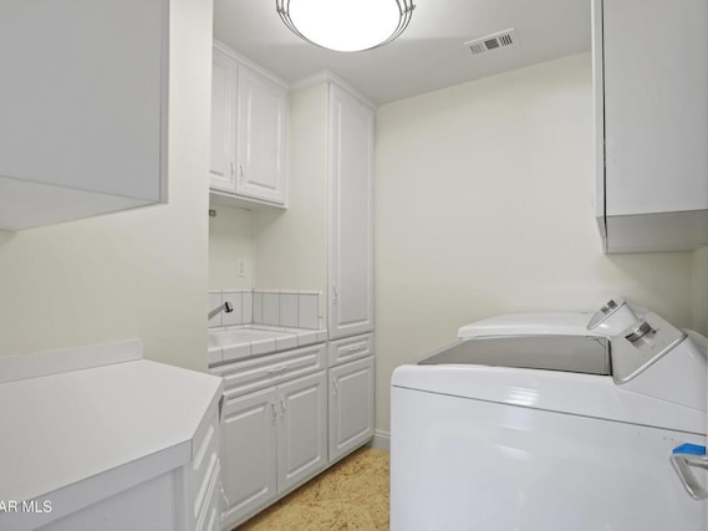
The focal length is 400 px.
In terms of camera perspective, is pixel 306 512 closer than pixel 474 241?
Yes

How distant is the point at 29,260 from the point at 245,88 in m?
1.61

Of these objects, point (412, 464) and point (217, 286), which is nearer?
point (412, 464)

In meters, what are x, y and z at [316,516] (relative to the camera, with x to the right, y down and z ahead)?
(-0.19, 1.27, 2.02)

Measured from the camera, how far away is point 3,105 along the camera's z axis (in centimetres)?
53

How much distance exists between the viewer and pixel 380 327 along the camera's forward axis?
2886 millimetres

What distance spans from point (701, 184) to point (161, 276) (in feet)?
5.21

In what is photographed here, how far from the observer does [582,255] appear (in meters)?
2.22

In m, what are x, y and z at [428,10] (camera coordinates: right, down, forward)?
(0.35, -1.19, 1.86)

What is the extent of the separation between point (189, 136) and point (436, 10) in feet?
4.17

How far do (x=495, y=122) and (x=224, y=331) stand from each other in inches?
85.4

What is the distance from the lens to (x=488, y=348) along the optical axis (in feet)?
4.38

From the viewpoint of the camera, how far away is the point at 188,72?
5.11ft

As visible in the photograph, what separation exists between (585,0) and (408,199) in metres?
1.42

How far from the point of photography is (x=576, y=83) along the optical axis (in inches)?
88.5

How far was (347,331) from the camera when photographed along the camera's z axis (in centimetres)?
262

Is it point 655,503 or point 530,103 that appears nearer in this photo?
point 655,503

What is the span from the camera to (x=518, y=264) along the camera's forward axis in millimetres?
2414

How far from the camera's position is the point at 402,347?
2.79 meters

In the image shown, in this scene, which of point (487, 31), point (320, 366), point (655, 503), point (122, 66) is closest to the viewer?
point (122, 66)

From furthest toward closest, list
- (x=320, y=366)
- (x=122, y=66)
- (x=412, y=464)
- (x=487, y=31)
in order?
(x=320, y=366), (x=487, y=31), (x=412, y=464), (x=122, y=66)

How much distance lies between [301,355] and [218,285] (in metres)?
0.76

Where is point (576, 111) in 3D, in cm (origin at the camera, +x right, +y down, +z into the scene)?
(127, -88, 225)
